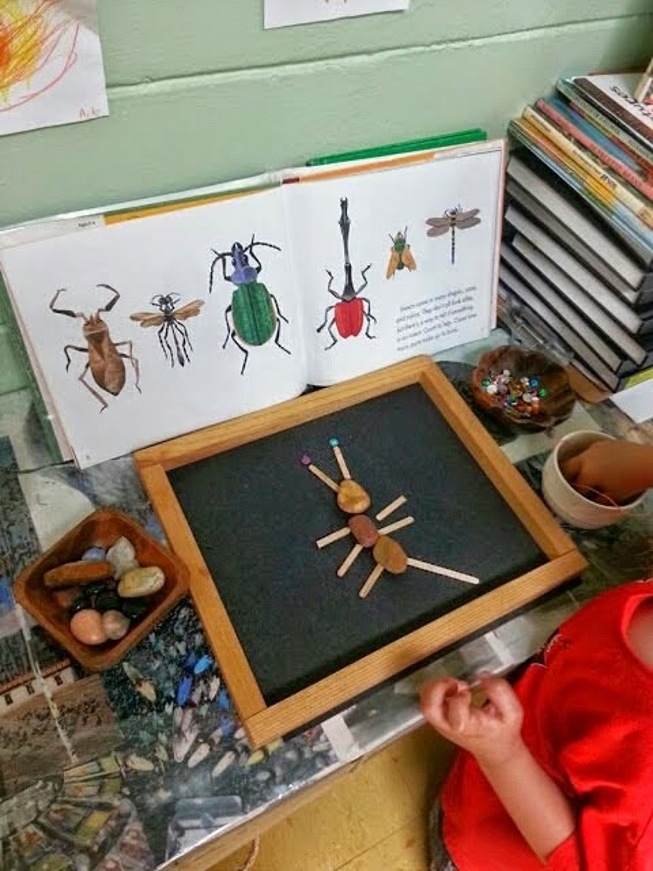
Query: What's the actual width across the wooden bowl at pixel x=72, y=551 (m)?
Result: 0.147 m.
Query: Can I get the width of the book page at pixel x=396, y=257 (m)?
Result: 0.276 m.
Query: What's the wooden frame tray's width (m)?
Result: 0.383 m.
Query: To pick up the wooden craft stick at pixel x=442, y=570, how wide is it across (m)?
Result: 0.006 m.
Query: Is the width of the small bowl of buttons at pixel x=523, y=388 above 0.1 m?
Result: Yes.
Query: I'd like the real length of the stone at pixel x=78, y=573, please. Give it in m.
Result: 0.067 m.
